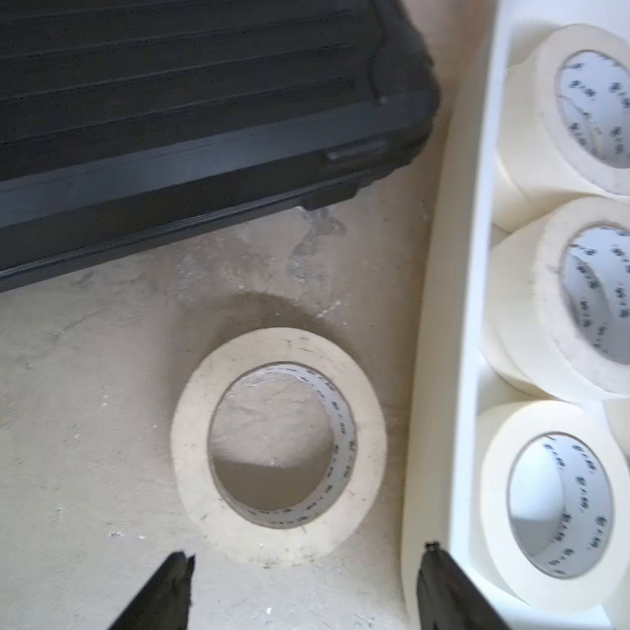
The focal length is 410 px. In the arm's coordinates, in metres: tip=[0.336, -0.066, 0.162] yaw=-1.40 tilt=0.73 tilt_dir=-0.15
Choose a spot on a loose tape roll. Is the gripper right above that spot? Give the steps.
Loose tape roll: pixel (190, 428)
Where the gripper would land: (245, 495)
Offset right in the image ≈ -0.033 m
Offset up in the image ≈ 0.035 m
Image right, in the arm's axes = (cos(yaw), sin(yaw)) = (cos(-1.40), sin(-1.40)) = (0.170, -0.985)
Image up, in the arm's axes = (-sin(yaw), cos(yaw)) = (0.985, 0.170)
Move = offset right · image right + offset up · image up = -0.033 · (0.170, -0.985) + 0.035 · (0.985, 0.170) = (0.029, 0.038) m
Goal = tip + move = (0.336, -0.066) + (0.029, 0.038) = (0.365, -0.028) m
Length of the move = √(0.029² + 0.038²) = 0.048 m
Lined up (within 0.02 m)? 0.048 ≥ 0.02, so no
